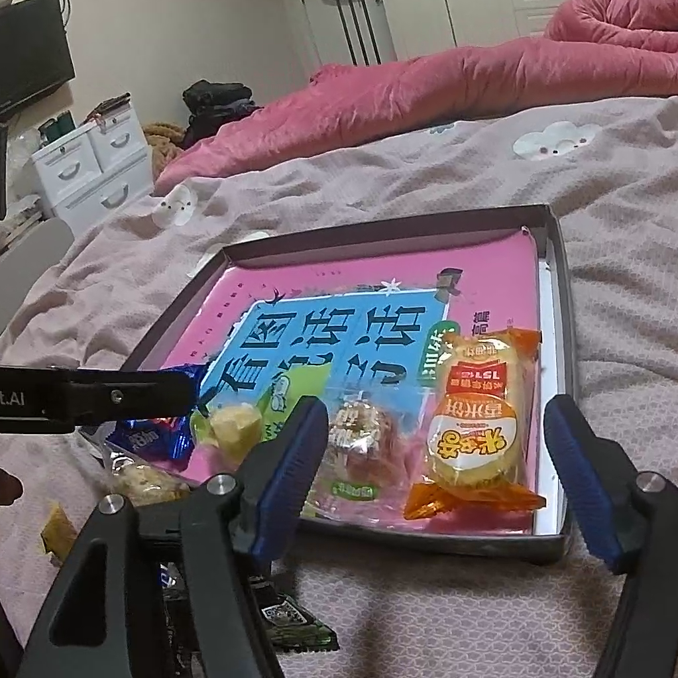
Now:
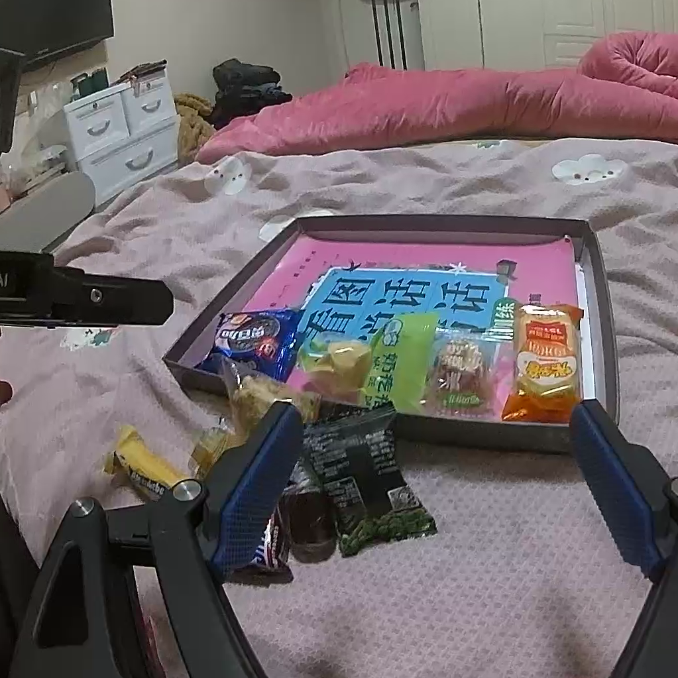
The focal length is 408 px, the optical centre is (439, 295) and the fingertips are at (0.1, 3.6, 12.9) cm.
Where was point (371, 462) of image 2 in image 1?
[246, 572]
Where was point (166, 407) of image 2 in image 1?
[86, 480]
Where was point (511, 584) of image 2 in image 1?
out of view
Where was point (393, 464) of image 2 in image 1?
[262, 578]
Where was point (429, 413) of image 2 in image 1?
[312, 511]
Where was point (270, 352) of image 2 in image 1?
[170, 419]
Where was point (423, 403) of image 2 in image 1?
[312, 490]
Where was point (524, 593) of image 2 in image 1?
out of view
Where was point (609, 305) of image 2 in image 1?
[573, 315]
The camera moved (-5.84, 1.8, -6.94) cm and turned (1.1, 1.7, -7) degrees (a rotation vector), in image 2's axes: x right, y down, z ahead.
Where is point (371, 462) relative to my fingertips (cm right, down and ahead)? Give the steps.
Same point in image 1: (246, 572)
Lens distortion: too large to triangulate
Depth ≈ 17.2 cm
Right of the camera ≈ -3.1 cm
Down from the camera ≈ 7.6 cm
Offset = (right, down, depth) - fingertips = (-3.1, 7.6, 17.2) - (0.1, 3.6, 12.9) = (-3.2, 4.0, 4.3) cm
If I closed now, would that point be between the fingertips? no
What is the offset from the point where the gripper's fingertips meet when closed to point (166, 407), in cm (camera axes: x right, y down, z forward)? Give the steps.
Same point in image 1: (86, 480)
Lens distortion: too large to triangulate
Depth ≈ 23.1 cm
Right of the camera ≈ -19.1 cm
Down from the camera ≈ 7.8 cm
Offset = (right, down, depth) - fingertips = (-19.1, 7.8, 23.1) - (0.1, 3.6, 12.9) = (-19.2, 4.2, 10.2) cm
If I closed now, would that point be between the fingertips? no
